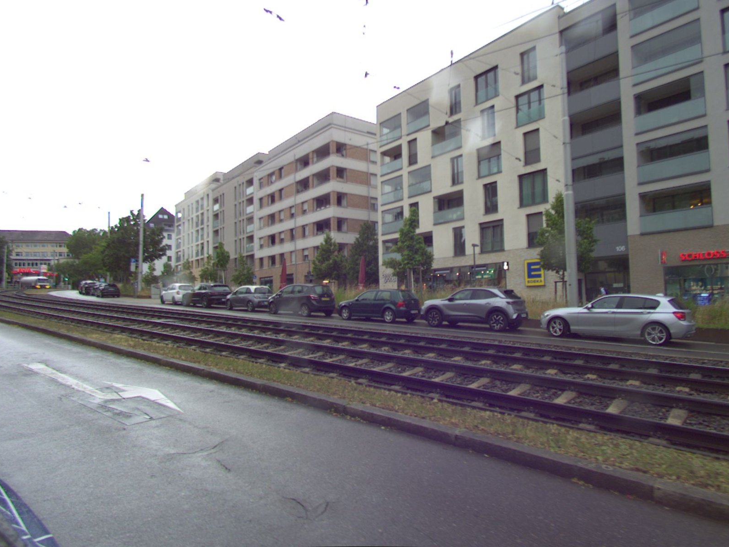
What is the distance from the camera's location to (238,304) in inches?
1055

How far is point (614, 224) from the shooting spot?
27.3m

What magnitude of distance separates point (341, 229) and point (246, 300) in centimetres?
3255

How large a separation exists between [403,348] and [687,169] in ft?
73.6

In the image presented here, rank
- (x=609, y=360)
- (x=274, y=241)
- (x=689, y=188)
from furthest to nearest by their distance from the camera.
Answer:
1. (x=274, y=241)
2. (x=689, y=188)
3. (x=609, y=360)

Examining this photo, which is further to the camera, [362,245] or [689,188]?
[362,245]

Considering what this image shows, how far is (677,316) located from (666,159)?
16504 mm

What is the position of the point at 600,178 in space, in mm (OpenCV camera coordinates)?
(14561, -5676, 27976)

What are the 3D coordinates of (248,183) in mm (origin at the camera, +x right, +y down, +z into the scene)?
(-18162, -13782, 71271)

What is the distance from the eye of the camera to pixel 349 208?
53.0 meters

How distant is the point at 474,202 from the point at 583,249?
50.0 feet

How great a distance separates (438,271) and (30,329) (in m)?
29.8

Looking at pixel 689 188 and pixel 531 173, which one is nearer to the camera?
pixel 689 188

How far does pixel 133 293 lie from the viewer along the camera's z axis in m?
49.5

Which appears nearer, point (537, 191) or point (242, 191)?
point (537, 191)

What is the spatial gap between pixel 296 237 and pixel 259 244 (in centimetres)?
1146

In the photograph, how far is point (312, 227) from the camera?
5499 cm

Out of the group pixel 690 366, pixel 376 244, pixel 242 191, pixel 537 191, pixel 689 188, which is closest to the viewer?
pixel 690 366

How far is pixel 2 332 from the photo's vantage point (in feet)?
44.4

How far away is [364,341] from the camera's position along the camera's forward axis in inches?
453

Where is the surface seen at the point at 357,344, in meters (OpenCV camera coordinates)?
(-0.19, 1.76, 11.64)

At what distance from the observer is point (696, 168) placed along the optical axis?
23926 millimetres

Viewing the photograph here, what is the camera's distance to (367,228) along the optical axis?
165 feet
